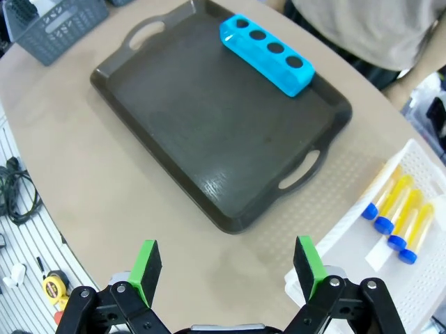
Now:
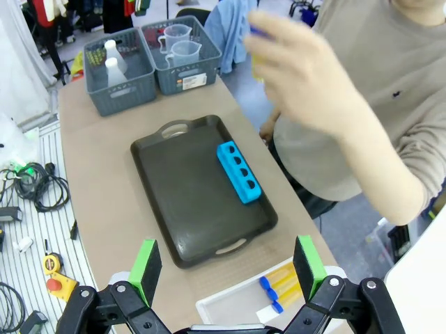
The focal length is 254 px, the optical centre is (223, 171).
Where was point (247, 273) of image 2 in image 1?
[335, 203]
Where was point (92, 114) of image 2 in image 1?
[34, 70]
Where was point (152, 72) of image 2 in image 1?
out of view
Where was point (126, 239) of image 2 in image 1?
[129, 217]
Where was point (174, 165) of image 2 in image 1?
[164, 79]
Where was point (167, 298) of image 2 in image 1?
[227, 288]
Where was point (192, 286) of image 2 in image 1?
[260, 255]
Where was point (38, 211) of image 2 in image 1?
[18, 225]
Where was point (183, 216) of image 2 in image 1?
[206, 147]
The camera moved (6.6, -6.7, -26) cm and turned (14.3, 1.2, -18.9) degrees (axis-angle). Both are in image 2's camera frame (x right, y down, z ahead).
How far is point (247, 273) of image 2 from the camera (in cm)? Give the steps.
In image 1: (335, 203)
Lens distortion: too large to triangulate
Estimated depth ≈ 59.2 cm
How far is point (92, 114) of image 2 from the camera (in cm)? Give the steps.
In image 1: (34, 70)
Lens distortion: too large to triangulate
Estimated depth ≈ 77.1 cm
